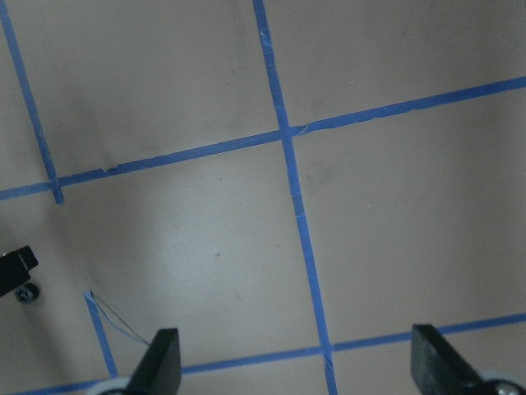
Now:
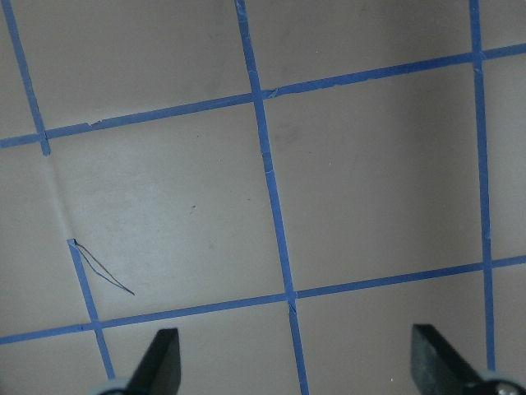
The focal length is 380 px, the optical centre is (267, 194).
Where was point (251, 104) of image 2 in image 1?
[279, 142]
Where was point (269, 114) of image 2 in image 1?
[299, 153]
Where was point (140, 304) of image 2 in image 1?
hidden
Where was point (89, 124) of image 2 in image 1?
[104, 170]
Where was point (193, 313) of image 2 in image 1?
[220, 369]
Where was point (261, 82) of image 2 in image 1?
[290, 118]
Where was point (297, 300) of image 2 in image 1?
[333, 354]
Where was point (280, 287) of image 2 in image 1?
[315, 340]
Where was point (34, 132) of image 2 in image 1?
[46, 179]
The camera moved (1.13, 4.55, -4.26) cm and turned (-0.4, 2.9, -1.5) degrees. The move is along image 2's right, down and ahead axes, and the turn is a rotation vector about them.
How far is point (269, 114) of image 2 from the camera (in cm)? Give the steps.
In image 1: (299, 153)
Lens distortion: small
With the camera's turn undone = (299, 153) rotated by (0.4, -2.9, 1.5) degrees = (281, 151)
Shift in y = 151 − 114 = 37 px
Pixels from centre = 151 − 194 = -43 px
Depth = (focal length × move down − pixels from centre × move ahead) / shift = (380 × 4.55 − (-43) × (-4.26)) / 37 = (1729 − 183.18) / 37 = 1545.82 / 37 = 41.8 cm
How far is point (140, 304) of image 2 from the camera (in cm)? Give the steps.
In image 1: hidden, so can't triangulate
Estimated depth ≈ 47.1 cm
